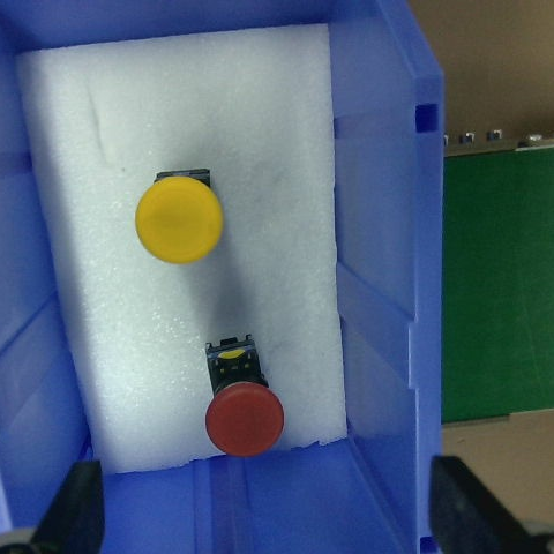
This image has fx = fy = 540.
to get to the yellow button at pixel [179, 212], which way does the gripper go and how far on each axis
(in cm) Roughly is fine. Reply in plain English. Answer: Go 3 centimetres left, 8 centimetres up and 8 centimetres forward.
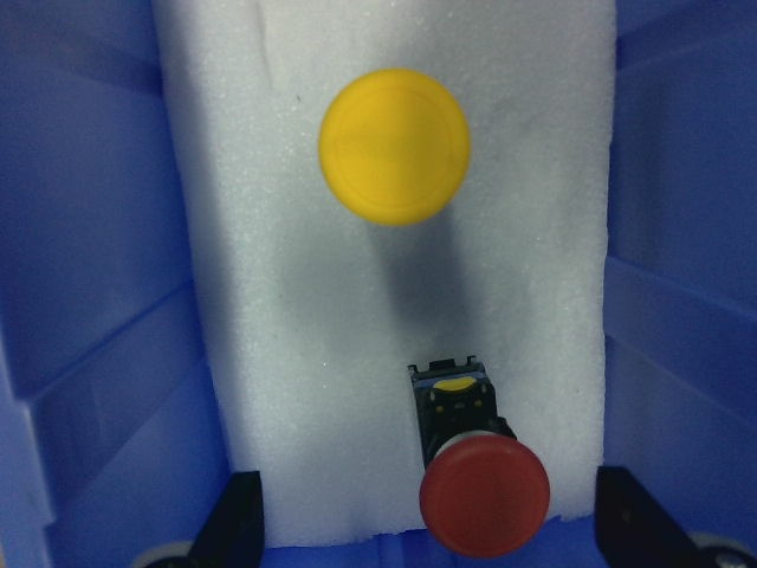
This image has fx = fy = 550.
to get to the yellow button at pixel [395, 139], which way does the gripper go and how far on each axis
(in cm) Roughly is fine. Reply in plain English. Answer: Go 1 centimetre left, 10 centimetres up and 1 centimetre back.
